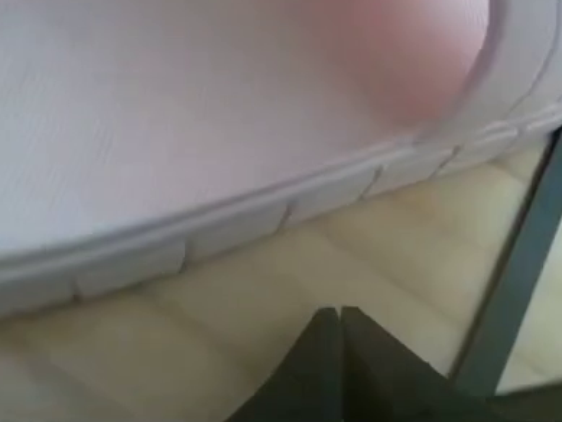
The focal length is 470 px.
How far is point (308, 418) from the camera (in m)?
0.059
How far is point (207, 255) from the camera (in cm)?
10.9
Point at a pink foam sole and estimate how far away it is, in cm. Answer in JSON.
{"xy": [200, 110], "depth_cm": 11.9}
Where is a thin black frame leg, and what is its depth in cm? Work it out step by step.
Position in the image: (532, 240)
Edge pixels: (512, 227), (550, 244)
Span in pixels = √((550 − 512)² + (244 − 227)²) = 42 px
Actual span ≈ 1.1 cm
Distance from the camera = focal length × actual span / span in pixels = 470 × 1.1 / 42 = 12.3 cm
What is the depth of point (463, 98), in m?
0.105
